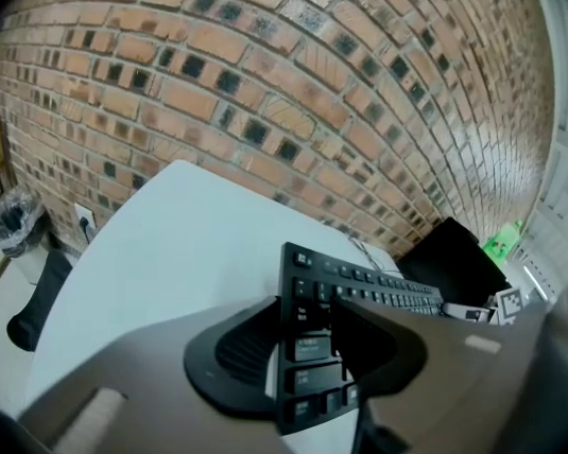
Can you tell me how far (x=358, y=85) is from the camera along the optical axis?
23.1 centimetres

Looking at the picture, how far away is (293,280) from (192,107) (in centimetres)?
35.3

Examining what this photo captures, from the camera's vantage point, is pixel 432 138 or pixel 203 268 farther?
pixel 432 138

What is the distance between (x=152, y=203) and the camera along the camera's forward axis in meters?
0.202

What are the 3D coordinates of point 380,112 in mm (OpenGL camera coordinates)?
(208, 251, -265)

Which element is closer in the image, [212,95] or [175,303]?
[175,303]

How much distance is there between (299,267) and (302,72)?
330mm

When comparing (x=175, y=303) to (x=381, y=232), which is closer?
(x=175, y=303)

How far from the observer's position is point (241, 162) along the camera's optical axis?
1.087 ft

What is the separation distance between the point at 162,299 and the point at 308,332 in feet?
0.473

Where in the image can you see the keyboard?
(364, 284)

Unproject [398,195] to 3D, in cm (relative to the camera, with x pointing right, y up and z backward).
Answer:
(35.4, 9.6, -41.8)

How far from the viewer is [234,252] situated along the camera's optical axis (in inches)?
9.01

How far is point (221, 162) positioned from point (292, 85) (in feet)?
0.703

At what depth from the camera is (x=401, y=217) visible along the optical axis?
0.482m

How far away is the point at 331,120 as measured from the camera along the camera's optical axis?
0.281m

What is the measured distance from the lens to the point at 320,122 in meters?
0.284

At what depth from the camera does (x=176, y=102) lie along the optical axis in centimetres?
23.3
